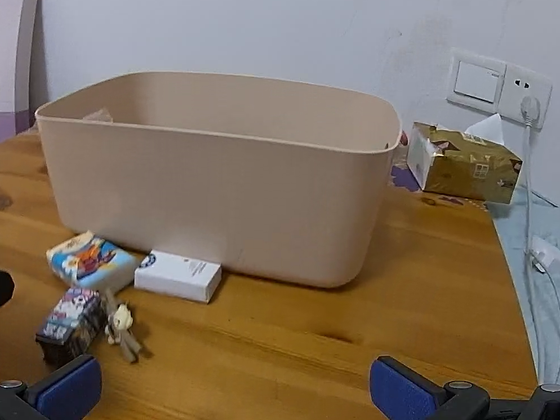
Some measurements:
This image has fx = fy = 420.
Out of the small dark printed box at <71, 326> and the white box at <178, 275>, closest to the camera is the small dark printed box.
Comparing how far the colourful tissue pack and the tiny bear charm are from the camera, the nearer is the tiny bear charm.
The wall socket lies at roughly 51.7 cm from the camera.
Weighing the beige plastic bin against the gold tissue box at <462, 162> for camera distance, the nearer is the beige plastic bin.
